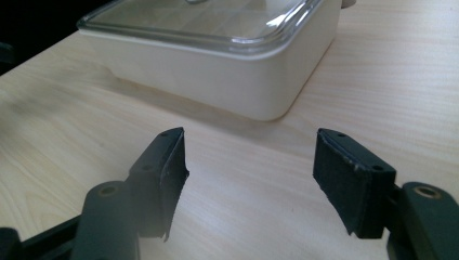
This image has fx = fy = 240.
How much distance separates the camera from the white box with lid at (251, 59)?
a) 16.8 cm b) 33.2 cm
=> a
